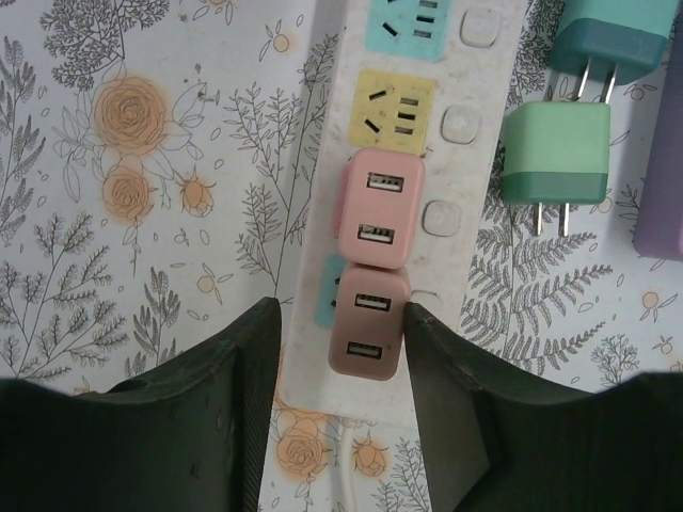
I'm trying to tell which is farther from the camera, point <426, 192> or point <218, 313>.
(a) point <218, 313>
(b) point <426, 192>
a
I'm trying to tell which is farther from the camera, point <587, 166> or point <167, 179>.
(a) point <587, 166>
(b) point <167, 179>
b
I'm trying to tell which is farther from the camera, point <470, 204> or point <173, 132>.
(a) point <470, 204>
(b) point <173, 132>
b
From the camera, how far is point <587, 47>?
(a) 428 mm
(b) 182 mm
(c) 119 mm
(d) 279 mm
b
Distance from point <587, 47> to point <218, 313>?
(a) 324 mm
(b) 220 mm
b
